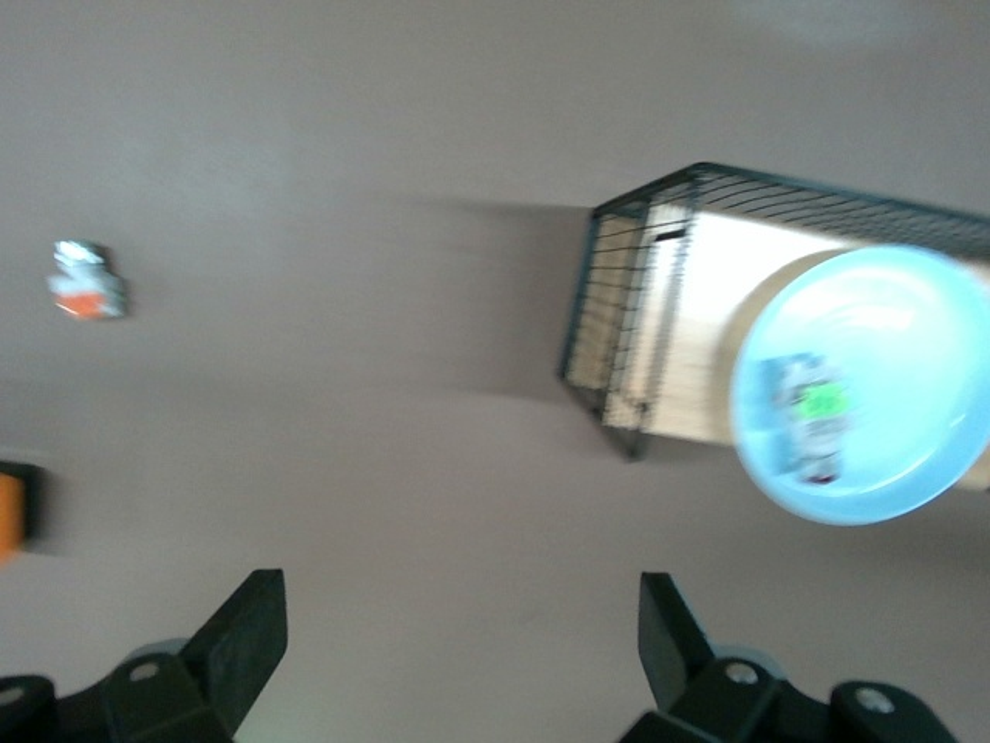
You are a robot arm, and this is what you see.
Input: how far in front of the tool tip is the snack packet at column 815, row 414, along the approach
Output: Looking down the gripper's axis, the fingertips are behind the snack packet at column 815, row 414 by 22.0 centimetres.
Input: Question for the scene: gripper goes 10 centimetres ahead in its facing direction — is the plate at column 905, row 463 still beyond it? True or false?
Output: true
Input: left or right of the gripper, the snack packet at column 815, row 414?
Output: The lateral correction needed for the snack packet at column 815, row 414 is to the right.
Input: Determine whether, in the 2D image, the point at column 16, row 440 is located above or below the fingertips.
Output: In the 2D image, the point at column 16, row 440 is above the fingertips.
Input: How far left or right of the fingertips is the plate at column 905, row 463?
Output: Lining my fingers up with the plate at column 905, row 463 takes a sideways move of 29.5 centimetres right.
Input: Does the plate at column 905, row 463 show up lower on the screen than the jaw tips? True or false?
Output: False.
